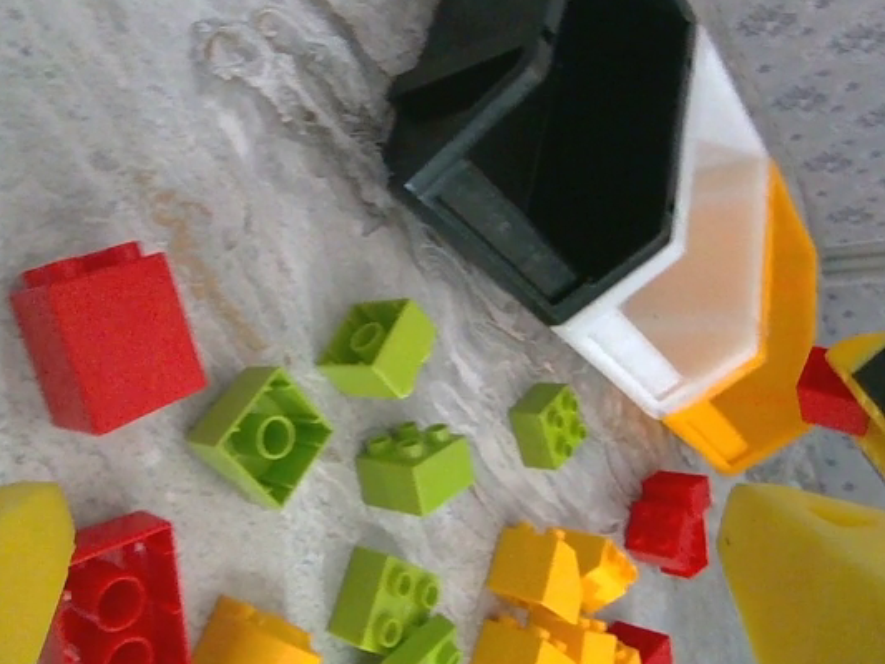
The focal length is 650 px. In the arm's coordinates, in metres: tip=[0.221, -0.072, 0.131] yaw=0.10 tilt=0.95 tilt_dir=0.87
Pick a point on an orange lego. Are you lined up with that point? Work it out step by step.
Orange lego: pixel (246, 639)
Where the gripper would land if it went straight down: (76, 451)
Offset right in the image ≈ 0.046 m
Offset up in the image ≈ -0.057 m
Image right, in the arm's axes = (cos(yaw), sin(yaw)) = (cos(0.10), sin(0.10)) = (0.995, 0.100)
Image up, in the arm's axes = (-sin(yaw), cos(yaw)) = (-0.100, 0.995)
Move = offset right × image right + offset up × image up = 0.046 × (0.995, 0.100) + (-0.057) × (-0.100, 0.995) = (0.051, -0.052) m
New position = tip + move = (0.221, -0.072) + (0.051, -0.052) = (0.272, -0.124) m
Length of the move = √(0.051² + (-0.052)²) = 0.073 m
Lined up (within 0.02 m)? 0.073 ≥ 0.02, so no
